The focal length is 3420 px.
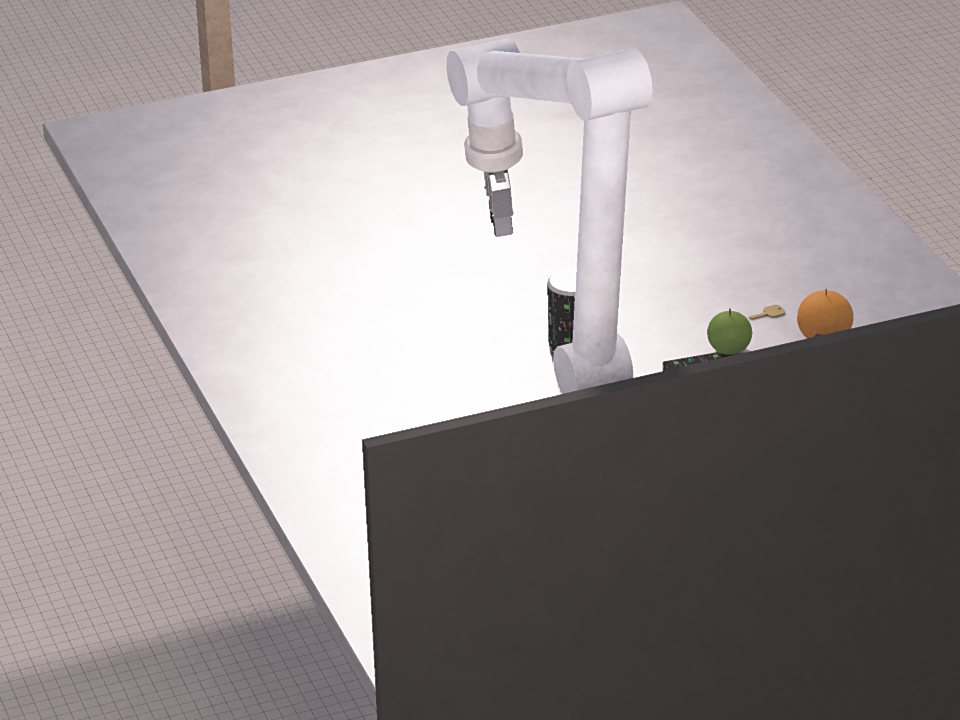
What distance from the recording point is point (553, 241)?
16.943 ft

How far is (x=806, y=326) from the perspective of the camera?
15.931ft

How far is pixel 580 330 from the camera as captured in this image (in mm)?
4489

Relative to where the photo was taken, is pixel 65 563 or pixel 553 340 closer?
pixel 553 340

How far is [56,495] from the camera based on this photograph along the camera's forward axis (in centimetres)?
616.3

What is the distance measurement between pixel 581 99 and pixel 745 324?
69.5cm

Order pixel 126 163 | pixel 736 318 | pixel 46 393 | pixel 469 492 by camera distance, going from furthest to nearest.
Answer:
pixel 46 393 > pixel 126 163 > pixel 736 318 > pixel 469 492

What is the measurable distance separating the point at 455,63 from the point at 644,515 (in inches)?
29.67

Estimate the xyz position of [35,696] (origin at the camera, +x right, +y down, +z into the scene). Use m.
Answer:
(-0.735, 0.556, 5.652)

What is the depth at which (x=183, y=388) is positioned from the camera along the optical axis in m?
6.46

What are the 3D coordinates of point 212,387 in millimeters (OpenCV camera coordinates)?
(-378, 39, 4836)

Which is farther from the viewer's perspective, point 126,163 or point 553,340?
point 126,163

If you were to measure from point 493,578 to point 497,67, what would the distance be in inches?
29.42

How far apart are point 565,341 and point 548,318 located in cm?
4.2

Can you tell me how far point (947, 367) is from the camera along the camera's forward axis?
422.7cm

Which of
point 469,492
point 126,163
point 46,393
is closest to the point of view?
point 469,492

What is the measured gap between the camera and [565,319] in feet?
15.88

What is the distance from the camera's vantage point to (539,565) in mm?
4149

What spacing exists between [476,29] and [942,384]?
11.923ft

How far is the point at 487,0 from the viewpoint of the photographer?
309.71 inches

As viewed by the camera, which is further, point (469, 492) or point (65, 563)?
point (65, 563)

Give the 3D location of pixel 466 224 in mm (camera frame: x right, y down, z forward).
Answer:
(-21, -207, 5217)

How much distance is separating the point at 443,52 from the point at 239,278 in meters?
0.80
